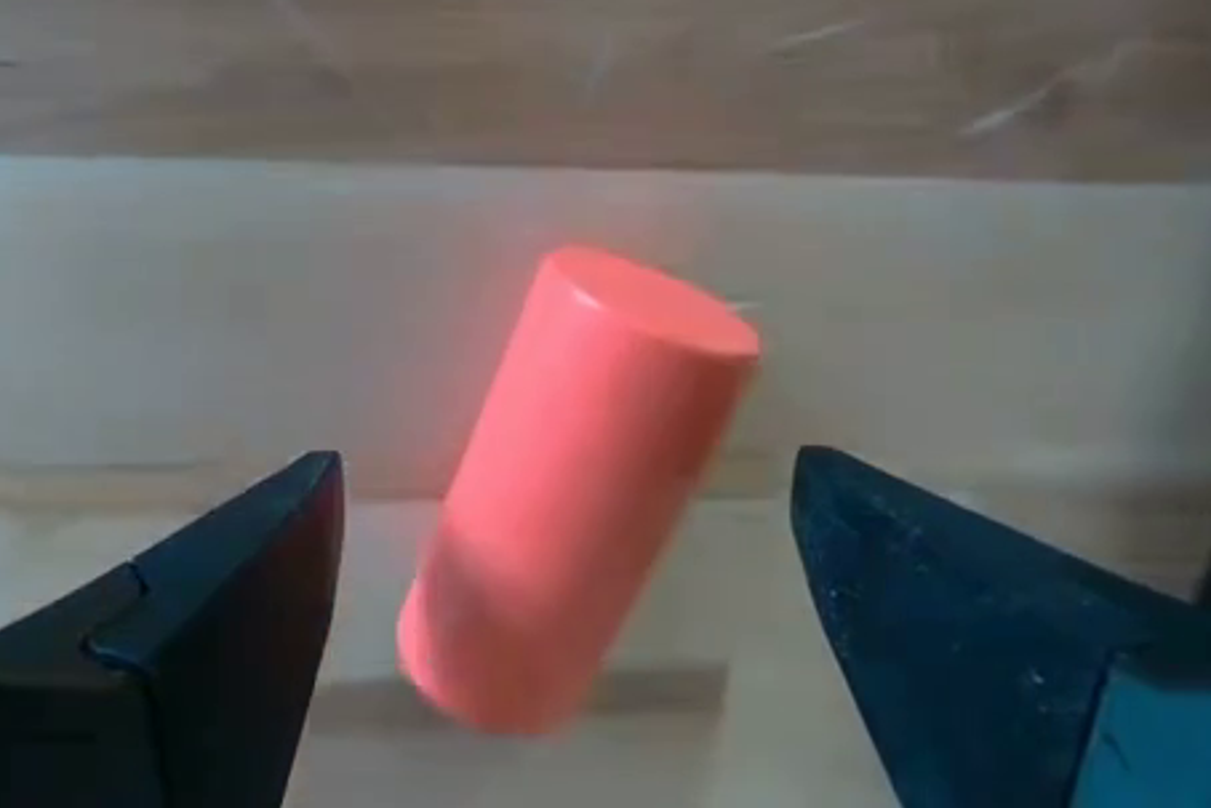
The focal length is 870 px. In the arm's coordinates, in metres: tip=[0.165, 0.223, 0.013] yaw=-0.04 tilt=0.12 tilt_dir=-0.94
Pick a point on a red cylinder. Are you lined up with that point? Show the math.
Red cylinder: at (630, 358)
Where the gripper would land: (578, 482)
Gap right in the picture ≈ 0.005 m
Gap up in the picture ≈ 0.017 m
Picture right, in the arm's axes = (cos(yaw), sin(yaw)) = (cos(-0.04), sin(-0.04)) = (0.999, -0.040)
Picture up, in the arm's axes = (-sin(yaw), cos(yaw)) = (0.040, 0.999)
Move = gap right · picture right + gap up · picture up = 0.005 · (0.999, -0.040) + 0.017 · (0.040, 0.999) = (0.006, 0.017) m
Target = tip + move = (0.165, 0.223) + (0.006, 0.017) = (0.171, 0.240) m
Length of the move = √(0.006² + 0.017²) = 0.018 m
Lined up (within 0.02 m)? 0.018 < 0.02, so yes
